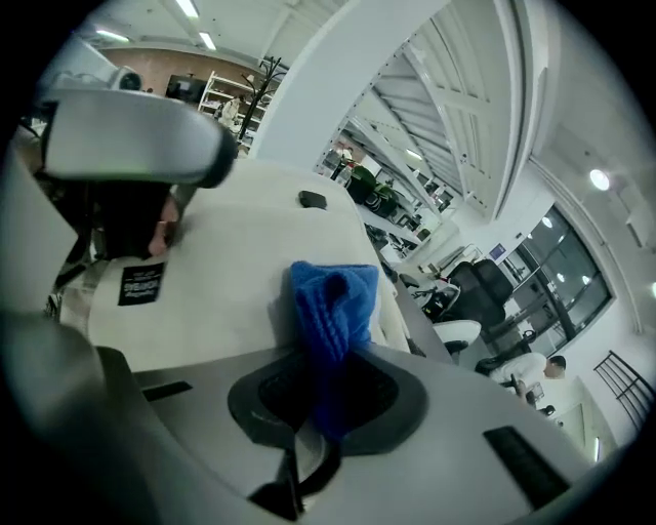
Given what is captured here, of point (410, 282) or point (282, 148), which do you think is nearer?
point (282, 148)

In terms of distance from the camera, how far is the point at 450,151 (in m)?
0.884

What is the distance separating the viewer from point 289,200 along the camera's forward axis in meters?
0.147

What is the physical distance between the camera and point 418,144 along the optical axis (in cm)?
125.1

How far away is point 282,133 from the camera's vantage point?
0.392m

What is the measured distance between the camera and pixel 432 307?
90.5 centimetres

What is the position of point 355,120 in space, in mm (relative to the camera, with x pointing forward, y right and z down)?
(502, 95, -595)

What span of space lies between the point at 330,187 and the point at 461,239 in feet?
18.085

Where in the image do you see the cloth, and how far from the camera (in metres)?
(331,303), 0.081 metres

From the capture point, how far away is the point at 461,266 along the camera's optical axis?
0.975m

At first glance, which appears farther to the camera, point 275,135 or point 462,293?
point 462,293

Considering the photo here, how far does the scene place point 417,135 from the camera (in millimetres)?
1090

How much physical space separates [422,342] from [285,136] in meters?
0.757

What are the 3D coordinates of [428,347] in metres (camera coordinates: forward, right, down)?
(0.377, 0.283, 0.246)

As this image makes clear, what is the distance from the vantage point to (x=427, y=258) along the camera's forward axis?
15.106 ft

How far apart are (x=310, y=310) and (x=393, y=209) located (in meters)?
1.522

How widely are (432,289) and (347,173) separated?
2.800ft

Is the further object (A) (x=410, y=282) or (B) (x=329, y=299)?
(A) (x=410, y=282)
